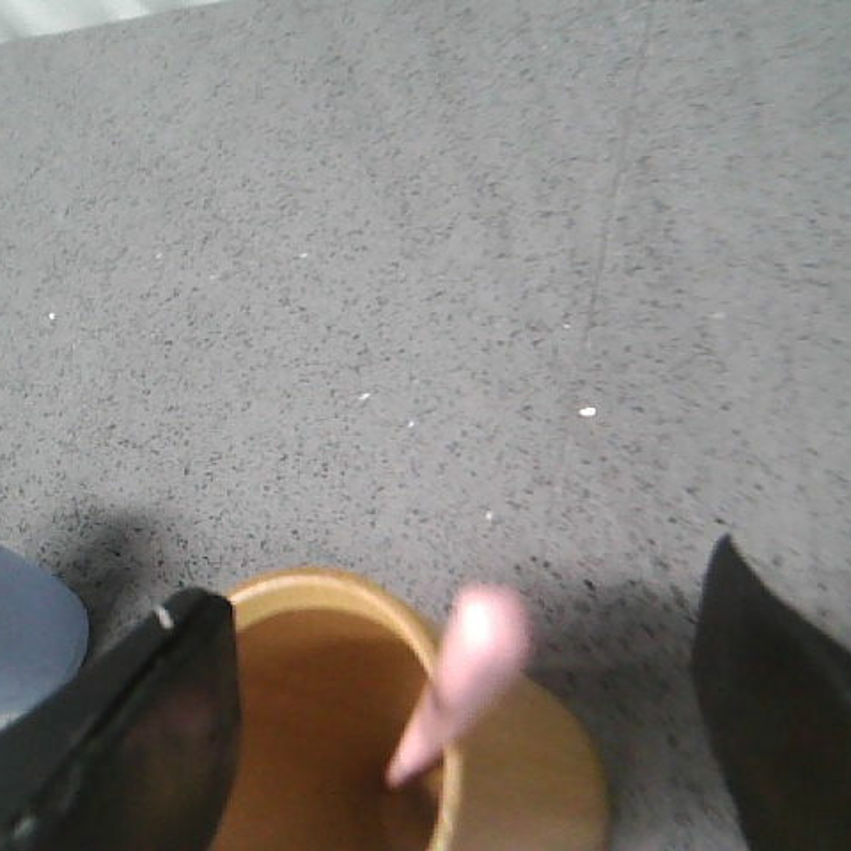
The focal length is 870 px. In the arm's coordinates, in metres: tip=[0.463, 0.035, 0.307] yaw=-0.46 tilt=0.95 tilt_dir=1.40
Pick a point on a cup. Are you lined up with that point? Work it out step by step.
Cup: pixel (335, 656)
Where the gripper would land if lowered vertically: (465, 644)
Error right in the picture ≈ -0.076 m
Error up in the picture ≈ 0.029 m
Picture right, in the arm's axes = (cos(yaw), sin(yaw)) = (cos(-0.46), sin(-0.46)) = (0.896, -0.444)
Picture up, in the arm's axes = (-sin(yaw), cos(yaw)) = (0.444, 0.896)
Move = error right * picture right + error up * picture up = -0.076 * (0.896, -0.444) + 0.029 * (0.444, 0.896) = (-0.055, 0.060) m
Goal = tip + move = (0.463, 0.035) + (-0.055, 0.060) = (0.408, 0.095) m
Length of the move = sqrt((-0.055)^2 + 0.060^2) = 0.081 m
Lined up (within 0.02 m)? 0.081 >= 0.02, so no
